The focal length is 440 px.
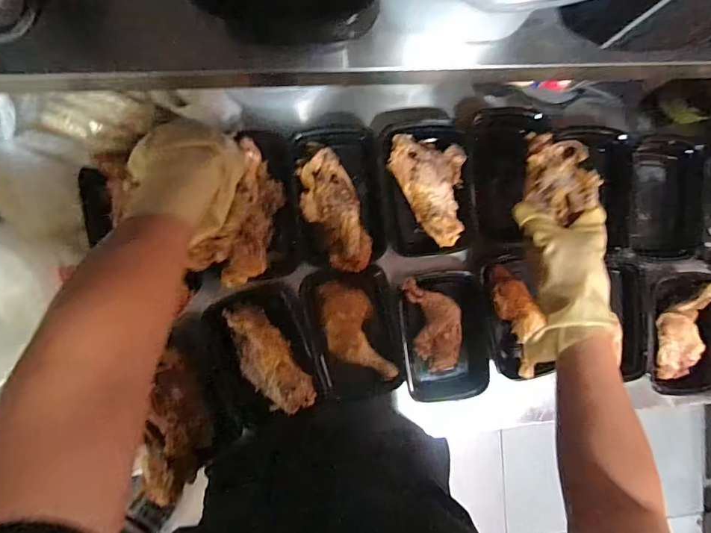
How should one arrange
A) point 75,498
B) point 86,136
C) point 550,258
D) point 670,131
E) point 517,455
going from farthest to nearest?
point 517,455 > point 670,131 > point 86,136 > point 550,258 > point 75,498

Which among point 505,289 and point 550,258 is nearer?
point 550,258

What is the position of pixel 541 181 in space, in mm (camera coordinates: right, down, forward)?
(251, -115, 574)

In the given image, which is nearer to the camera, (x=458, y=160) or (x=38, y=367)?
(x=38, y=367)

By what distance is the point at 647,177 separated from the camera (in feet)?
2.423

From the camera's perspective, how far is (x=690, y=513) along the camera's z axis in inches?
75.19

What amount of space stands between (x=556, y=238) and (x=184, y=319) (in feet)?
1.753

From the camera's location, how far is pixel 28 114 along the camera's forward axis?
0.611 meters

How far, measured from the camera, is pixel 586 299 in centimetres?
49.6

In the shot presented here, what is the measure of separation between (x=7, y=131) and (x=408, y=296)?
577 mm

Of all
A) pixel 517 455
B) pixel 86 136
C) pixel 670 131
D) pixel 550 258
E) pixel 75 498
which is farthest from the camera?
pixel 517 455

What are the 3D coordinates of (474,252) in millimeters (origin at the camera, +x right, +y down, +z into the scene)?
(201, -23, 725)

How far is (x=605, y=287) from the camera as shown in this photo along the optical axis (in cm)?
52.4

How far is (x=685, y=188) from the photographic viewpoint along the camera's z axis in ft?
2.355

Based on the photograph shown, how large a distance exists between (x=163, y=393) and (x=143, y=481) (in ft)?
0.368

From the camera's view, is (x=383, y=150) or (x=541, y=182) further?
(x=383, y=150)

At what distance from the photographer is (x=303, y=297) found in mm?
713

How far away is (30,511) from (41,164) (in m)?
0.490

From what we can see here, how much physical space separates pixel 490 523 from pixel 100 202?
1.782 meters

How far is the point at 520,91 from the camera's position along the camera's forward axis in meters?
0.697

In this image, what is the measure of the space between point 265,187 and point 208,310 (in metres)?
0.208

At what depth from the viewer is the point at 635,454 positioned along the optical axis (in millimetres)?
443

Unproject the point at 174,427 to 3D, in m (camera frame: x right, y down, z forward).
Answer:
(-0.251, 0.225, 0.638)
